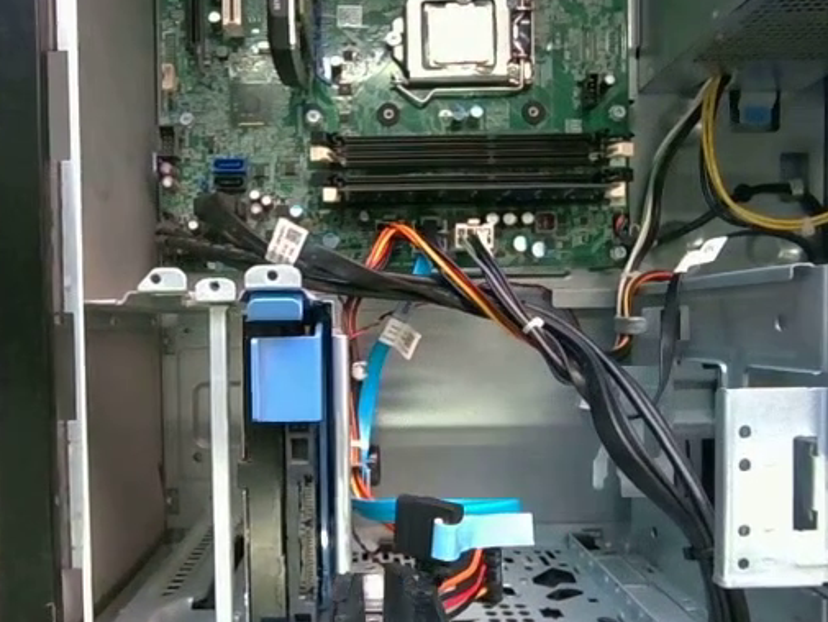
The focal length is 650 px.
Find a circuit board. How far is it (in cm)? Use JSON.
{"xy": [227, 105], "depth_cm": 33.7}
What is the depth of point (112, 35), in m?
0.281
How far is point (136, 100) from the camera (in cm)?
30.8
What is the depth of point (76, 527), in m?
0.192
